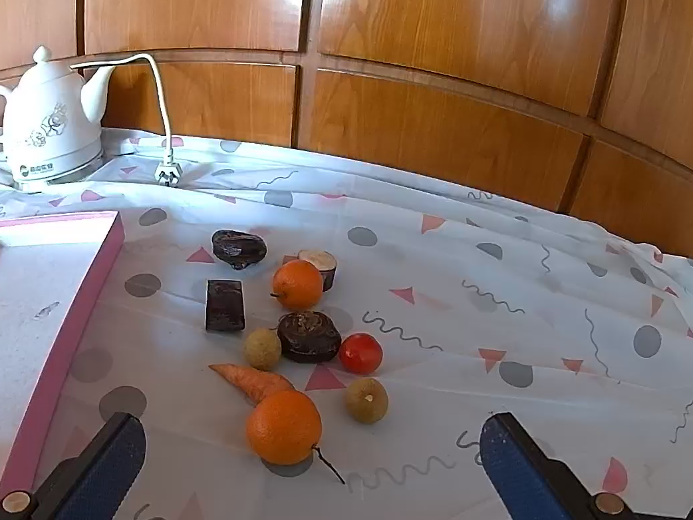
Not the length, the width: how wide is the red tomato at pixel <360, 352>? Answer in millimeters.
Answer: around 30 millimetres
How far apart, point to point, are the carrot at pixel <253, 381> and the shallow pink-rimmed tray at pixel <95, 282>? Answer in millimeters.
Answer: around 158 millimetres
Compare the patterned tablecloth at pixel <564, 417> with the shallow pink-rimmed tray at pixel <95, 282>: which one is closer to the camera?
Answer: the patterned tablecloth
